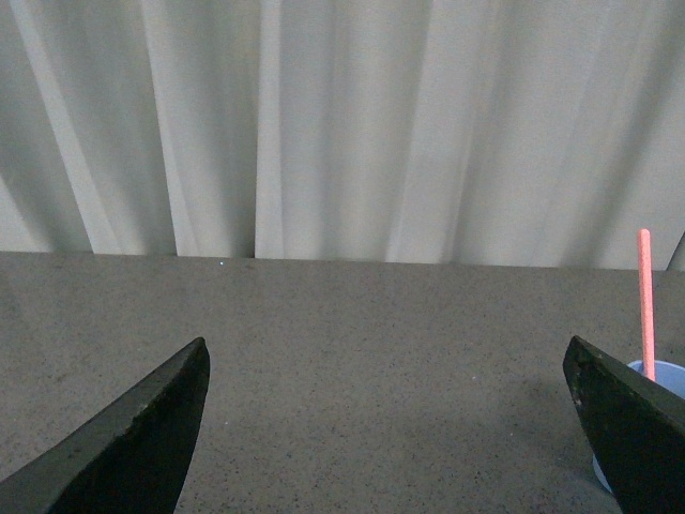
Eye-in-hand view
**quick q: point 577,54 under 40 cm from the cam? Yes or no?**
no

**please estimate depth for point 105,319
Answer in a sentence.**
The range from the camera to point 105,319 is 54.2 cm.

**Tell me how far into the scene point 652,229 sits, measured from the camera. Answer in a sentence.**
The camera is separated from point 652,229 by 63.6 cm.

